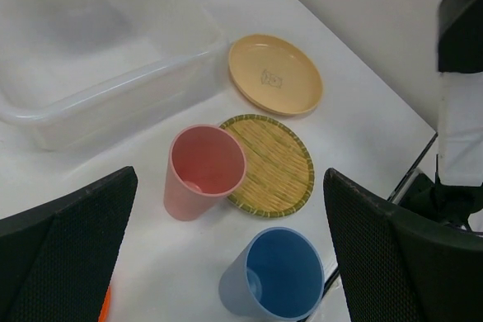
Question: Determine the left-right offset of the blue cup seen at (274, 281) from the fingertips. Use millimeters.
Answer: 48 mm right

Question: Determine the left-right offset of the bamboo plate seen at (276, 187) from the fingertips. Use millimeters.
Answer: 60 mm right

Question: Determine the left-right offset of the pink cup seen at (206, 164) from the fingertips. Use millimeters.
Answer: 39 mm left

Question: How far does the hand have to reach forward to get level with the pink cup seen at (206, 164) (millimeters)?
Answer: 155 mm

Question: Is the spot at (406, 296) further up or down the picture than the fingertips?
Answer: down

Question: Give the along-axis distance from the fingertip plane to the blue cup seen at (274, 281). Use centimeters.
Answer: 3.2 cm

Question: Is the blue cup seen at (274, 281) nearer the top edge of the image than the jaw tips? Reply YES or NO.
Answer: NO

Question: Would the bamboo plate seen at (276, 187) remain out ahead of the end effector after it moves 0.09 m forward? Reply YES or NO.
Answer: YES

